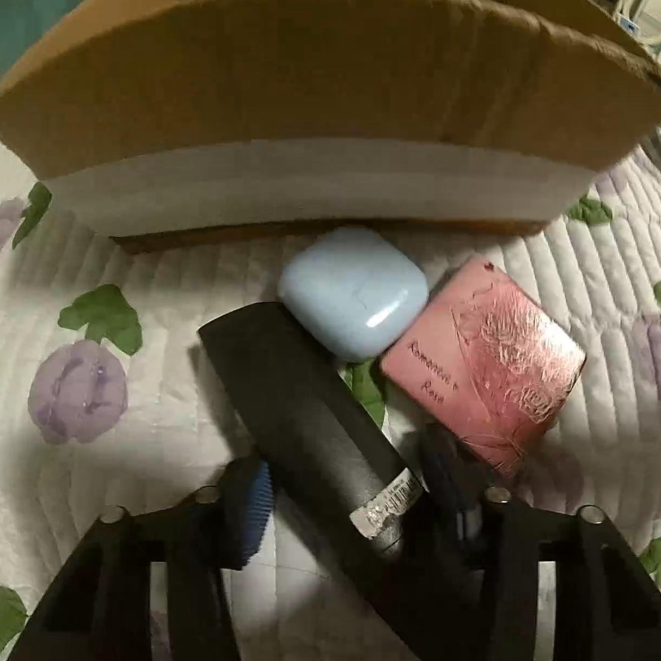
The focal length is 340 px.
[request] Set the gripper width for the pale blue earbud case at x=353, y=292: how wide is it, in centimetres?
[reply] 4.7
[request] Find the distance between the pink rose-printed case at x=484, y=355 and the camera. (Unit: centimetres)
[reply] 12.2
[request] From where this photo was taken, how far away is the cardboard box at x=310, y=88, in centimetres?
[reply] 6.0
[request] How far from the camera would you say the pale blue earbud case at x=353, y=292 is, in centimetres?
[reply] 11.7
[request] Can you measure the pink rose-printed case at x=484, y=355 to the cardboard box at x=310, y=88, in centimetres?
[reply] 10.7
